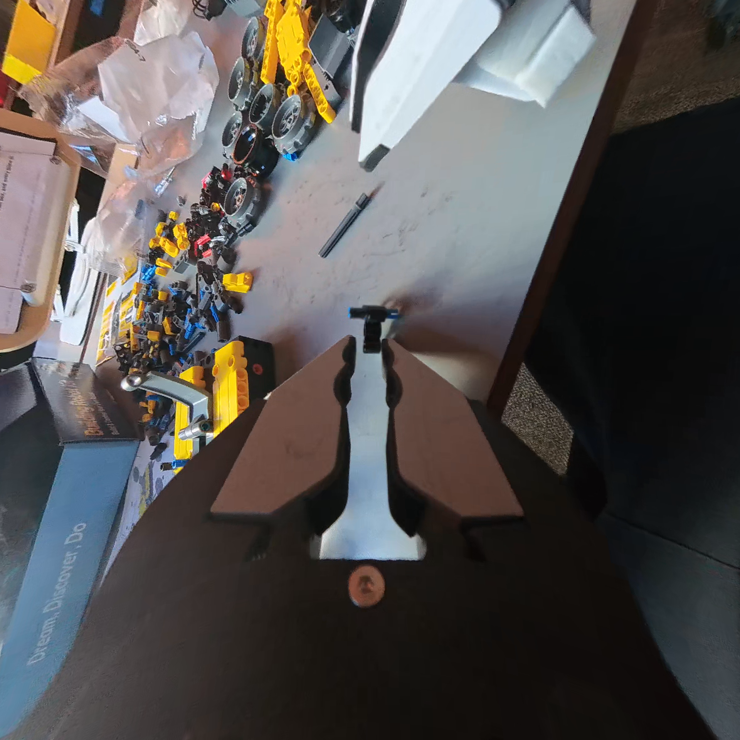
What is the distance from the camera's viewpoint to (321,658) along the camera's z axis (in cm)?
4.3

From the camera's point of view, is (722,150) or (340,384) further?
(722,150)

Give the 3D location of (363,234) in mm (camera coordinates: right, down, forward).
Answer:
(-4, -77, 176)

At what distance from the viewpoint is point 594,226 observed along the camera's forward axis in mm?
194

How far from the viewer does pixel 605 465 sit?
0.616ft

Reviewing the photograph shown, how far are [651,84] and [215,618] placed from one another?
110.4 centimetres

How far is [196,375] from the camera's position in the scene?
0.659 feet

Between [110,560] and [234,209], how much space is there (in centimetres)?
34.1

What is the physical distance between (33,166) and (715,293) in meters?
0.715

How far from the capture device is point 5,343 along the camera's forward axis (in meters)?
0.375

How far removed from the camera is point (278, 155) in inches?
9.36

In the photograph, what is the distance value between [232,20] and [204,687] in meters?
0.515

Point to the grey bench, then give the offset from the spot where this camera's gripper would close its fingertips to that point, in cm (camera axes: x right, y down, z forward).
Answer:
[460, 224], offset (4.2, -5.1, -1.1)

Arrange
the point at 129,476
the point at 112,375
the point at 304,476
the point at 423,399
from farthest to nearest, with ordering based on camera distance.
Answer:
the point at 112,375 → the point at 129,476 → the point at 423,399 → the point at 304,476

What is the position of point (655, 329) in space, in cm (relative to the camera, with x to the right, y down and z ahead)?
(15.2, -2.2, 16.5)

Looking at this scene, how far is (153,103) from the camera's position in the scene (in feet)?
1.057

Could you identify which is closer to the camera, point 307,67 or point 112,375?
point 307,67

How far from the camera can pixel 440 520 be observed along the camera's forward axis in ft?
0.214
